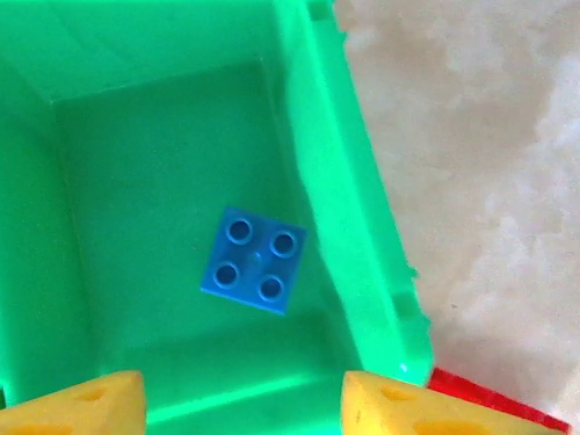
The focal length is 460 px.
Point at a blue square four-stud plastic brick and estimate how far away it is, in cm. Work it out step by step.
Pixel: (253, 260)
Endpoints: (242, 302), (267, 218)
Span in the image = sqrt((267 - 242)**2 + (302 - 218)**2) = 88 px
Physical span ~ 3.1 cm
Distance from the camera = focal length * physical span / span in the image = 460 * 3.1 / 88 = 16.2 cm
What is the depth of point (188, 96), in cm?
20.9
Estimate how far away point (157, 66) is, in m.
0.196
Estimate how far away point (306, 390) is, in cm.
17.1
